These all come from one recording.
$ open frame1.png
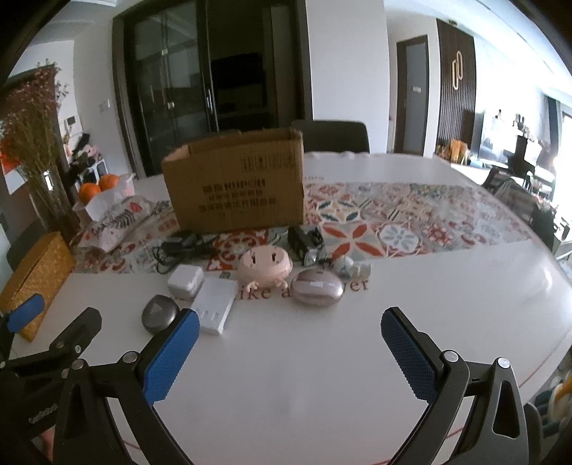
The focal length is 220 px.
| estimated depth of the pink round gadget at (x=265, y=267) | 0.264 metres |
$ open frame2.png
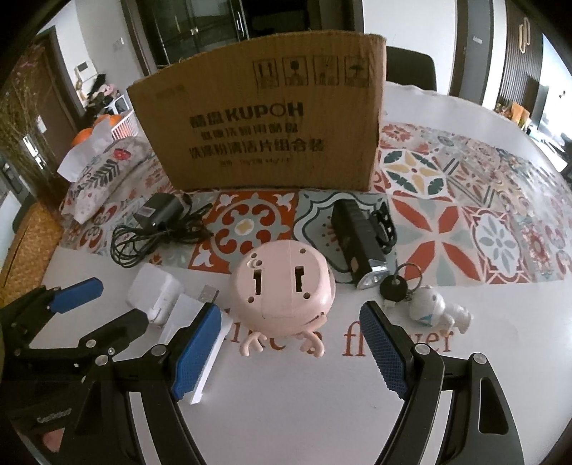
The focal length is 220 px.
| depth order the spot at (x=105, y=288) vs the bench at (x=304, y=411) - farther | The spot at (x=105, y=288) |
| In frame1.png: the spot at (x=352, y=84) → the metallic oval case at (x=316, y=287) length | 1.600 metres |
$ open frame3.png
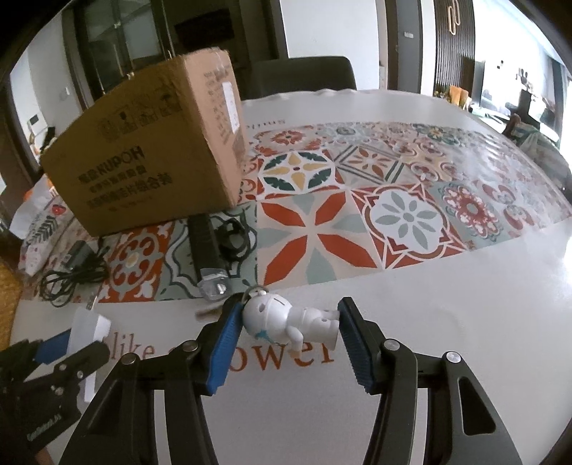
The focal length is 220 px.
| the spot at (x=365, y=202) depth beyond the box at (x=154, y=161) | 0.045 metres |
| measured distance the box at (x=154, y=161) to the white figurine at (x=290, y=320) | 0.165 metres |
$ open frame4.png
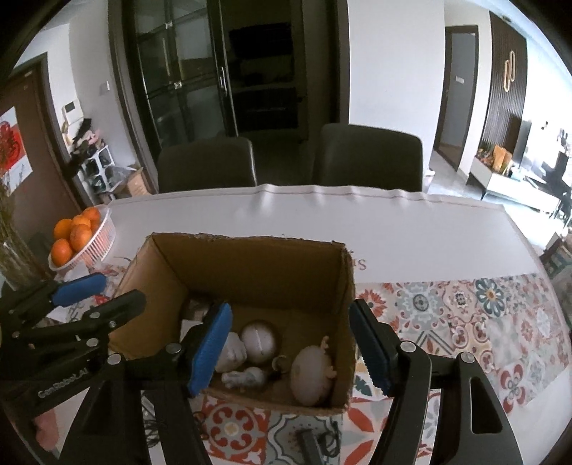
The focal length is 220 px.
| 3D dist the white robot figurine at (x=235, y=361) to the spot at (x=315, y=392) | 0.105 metres |
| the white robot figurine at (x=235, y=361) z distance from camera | 0.234 metres |
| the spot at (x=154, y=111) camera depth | 1.186 metres |
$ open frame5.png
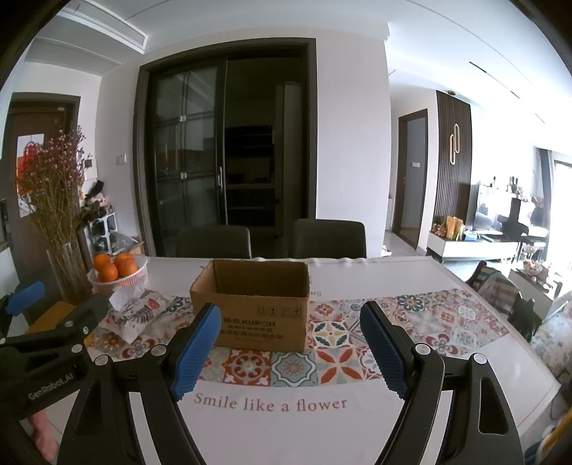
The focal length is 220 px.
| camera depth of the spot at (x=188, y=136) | 1.538 metres |
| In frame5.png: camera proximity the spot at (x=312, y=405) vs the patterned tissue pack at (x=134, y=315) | The spot at (x=312, y=405) |
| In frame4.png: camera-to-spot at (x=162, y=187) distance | 0.645 metres |
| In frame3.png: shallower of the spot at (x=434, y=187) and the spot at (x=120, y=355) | The spot at (x=120, y=355) |
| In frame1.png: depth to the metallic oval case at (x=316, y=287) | 0.245 metres |
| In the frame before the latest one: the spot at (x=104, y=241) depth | 0.420 metres |
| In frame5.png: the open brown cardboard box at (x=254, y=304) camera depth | 0.388 metres |
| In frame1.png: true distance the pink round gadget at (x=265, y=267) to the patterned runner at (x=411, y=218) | 0.317 metres |
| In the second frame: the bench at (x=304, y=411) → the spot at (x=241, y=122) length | 0.220 metres |
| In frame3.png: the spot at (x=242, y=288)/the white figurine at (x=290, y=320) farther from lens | The spot at (x=242, y=288) |
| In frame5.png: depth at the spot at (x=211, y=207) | 1.761 metres |
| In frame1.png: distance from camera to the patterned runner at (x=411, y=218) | 0.396 metres |
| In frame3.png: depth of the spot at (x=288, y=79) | 0.616 metres |
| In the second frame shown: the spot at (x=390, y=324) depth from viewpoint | 0.086 metres |
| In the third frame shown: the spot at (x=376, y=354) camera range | 0.069 metres |
